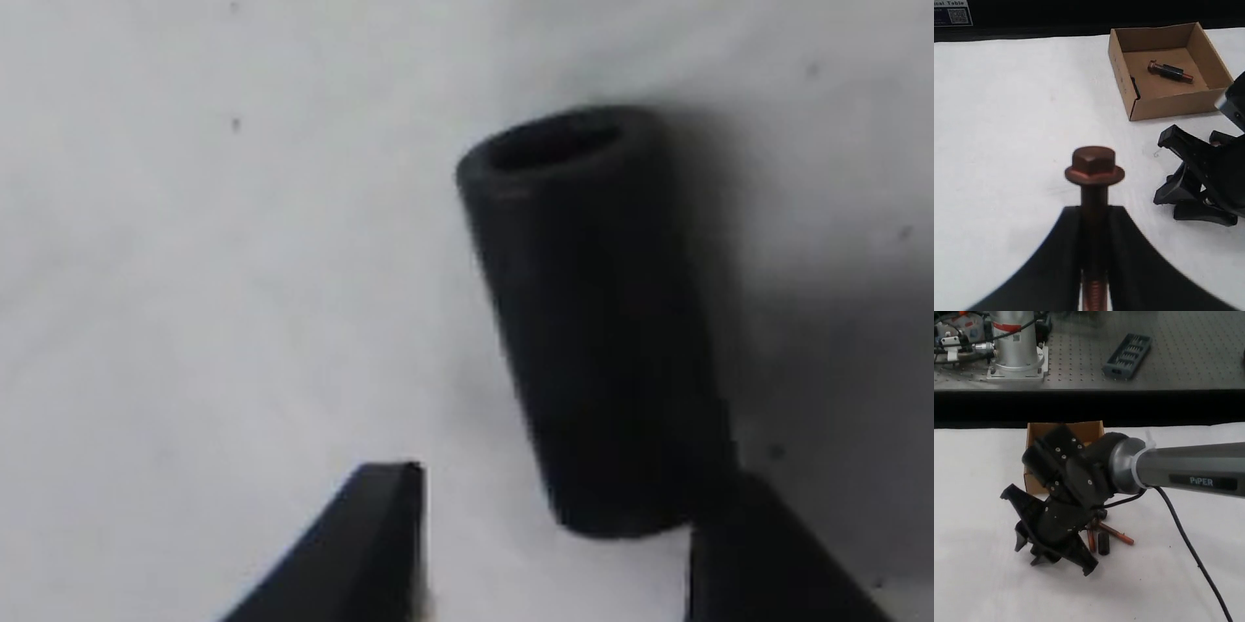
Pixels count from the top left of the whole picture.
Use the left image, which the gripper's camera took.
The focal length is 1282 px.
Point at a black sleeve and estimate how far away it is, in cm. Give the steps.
Location: (588, 314)
Edge pixels: (552, 117), (665, 533)
Size in pixels = sqrt((665 - 552)^2 + (533 - 117)^2) = 431 px
True size ≈ 3.7 cm
Distance from the camera = focal length * true size / size in pixels = 1282 * 3.7 / 431 = 11.0 cm
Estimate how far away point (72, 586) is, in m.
0.20
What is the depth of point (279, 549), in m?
0.17
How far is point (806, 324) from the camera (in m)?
0.11
